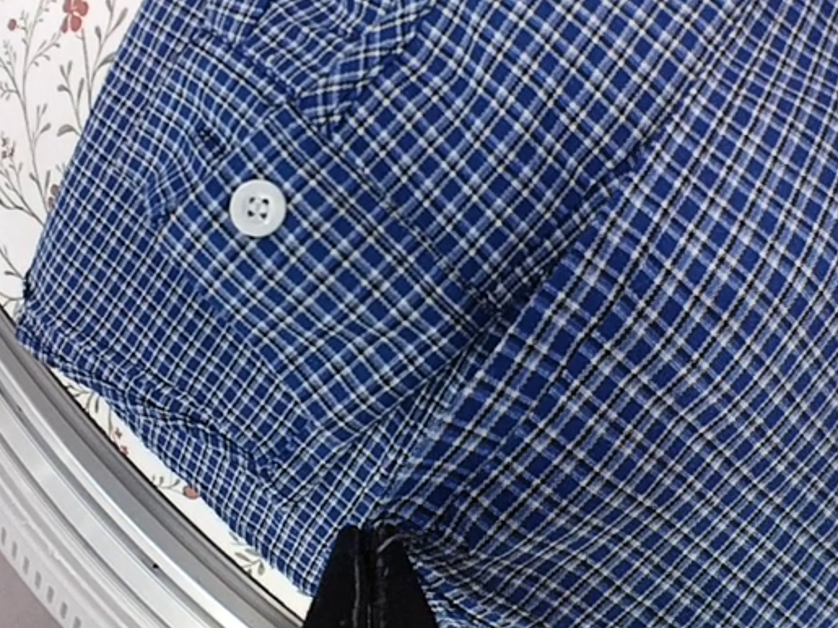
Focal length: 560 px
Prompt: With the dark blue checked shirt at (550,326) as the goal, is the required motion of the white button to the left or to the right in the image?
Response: right

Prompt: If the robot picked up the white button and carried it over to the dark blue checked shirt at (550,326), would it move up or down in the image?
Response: down

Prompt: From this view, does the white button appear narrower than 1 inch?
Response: yes

